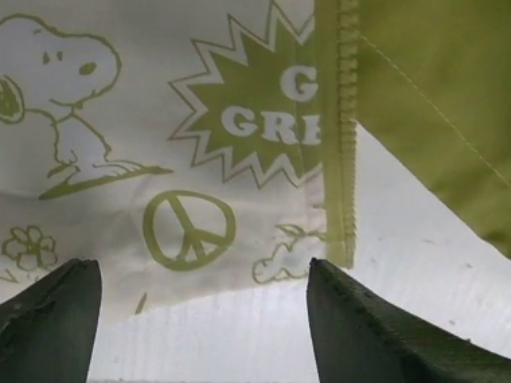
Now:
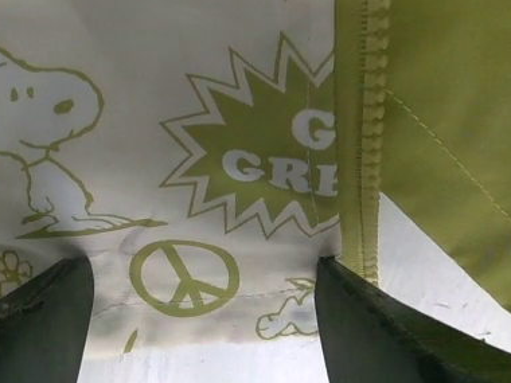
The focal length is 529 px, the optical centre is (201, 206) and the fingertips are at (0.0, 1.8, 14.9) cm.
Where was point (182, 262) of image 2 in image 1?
[186, 213]
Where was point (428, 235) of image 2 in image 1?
[411, 172]
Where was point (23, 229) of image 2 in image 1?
[48, 182]
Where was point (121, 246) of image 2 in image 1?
[134, 197]
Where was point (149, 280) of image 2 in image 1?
[159, 232]
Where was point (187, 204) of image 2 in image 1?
[191, 155]
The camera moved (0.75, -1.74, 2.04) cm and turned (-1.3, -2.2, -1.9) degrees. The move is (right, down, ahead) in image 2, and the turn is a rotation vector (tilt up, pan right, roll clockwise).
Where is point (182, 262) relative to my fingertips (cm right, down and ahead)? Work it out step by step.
Same point in image 1: (186, 213)
Lens distortion: small
Without the rotation = (186, 213) rotated by (1.3, 2.2, 1.9) degrees = (206, 201)
Parallax in y = 201 - 262 = -61 px
Pixels from centre = 201 - 206 = -5 px
Depth = (focal length * move down - pixels from centre * move ahead) / parallax = (529 * (-1.74) - (-5) * 2.04) / (-61) = (-920.46 - (-10.2)) / (-61) = -910.26 / (-61) = 14.9 cm
Right of the camera = (x - centre x) * depth / focal length = (182 - 201) * 14.9 / 529 = -0.5 cm
Down from the camera = (y - centre y) * depth / focal length = (262 - 206) * 14.9 / 529 = 1.6 cm
From the fingertips = (right, down, depth) - fingertips = (-0.5, 1.6, 14.9) - (0.0, 1.8, 14.9) = (-0.5, -0.2, 0.0) cm
If I closed now, would that point be between the fingertips? yes
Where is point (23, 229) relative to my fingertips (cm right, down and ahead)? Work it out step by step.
Same point in image 1: (48, 182)
Lens distortion: small
Without the rotation = (48, 182) rotated by (1.3, 2.2, 1.9) degrees = (71, 166)
Parallax in y = 166 - 229 = -63 px
Pixels from centre = 166 - 206 = -40 px
Depth = (focal length * move down - pixels from centre * move ahead) / parallax = (529 * (-1.74) - (-40) * 2.04) / (-63) = (-920.46 - (-81.6)) / (-63) = -838.86 / (-63) = 13.3 cm
Right of the camera = (x - centre x) * depth / focal length = (23 - 201) * 13.3 / 529 = -4.5 cm
Down from the camera = (y - centre y) * depth / focal length = (229 - 206) * 13.3 / 529 = 0.6 cm
From the fingertips = (right, down, depth) - fingertips = (-4.5, 0.6, 13.3) - (0.0, 1.8, 14.9) = (-4.5, -1.2, -1.6) cm
If I closed now, would that point be between the fingertips? no
